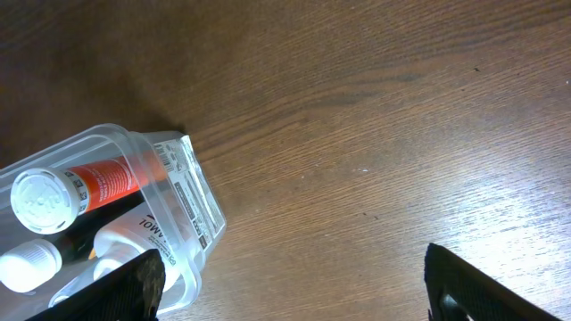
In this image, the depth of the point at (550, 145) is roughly 23 centimeters.
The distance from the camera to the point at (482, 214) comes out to 25 centimeters.
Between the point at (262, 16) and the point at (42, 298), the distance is 41 centimeters.
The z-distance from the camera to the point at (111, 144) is 18 centimeters.
